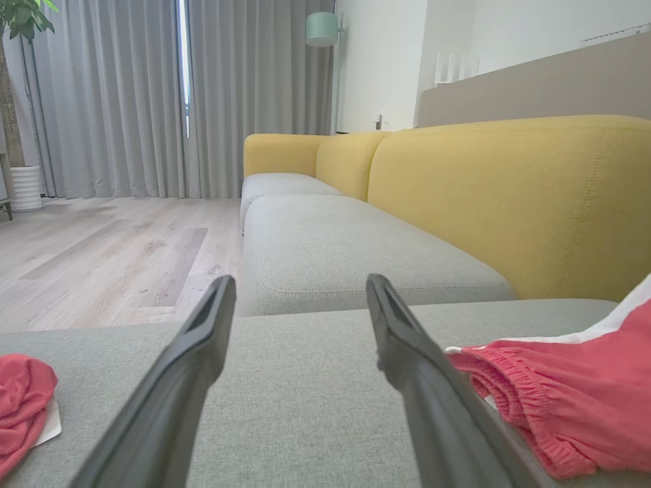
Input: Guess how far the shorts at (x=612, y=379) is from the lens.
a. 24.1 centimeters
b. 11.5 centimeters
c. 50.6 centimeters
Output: a. 24.1 centimeters
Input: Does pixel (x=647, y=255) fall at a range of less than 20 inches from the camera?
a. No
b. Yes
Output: a. No
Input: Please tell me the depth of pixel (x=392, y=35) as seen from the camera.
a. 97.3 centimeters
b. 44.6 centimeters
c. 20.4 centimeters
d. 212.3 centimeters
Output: d. 212.3 centimeters
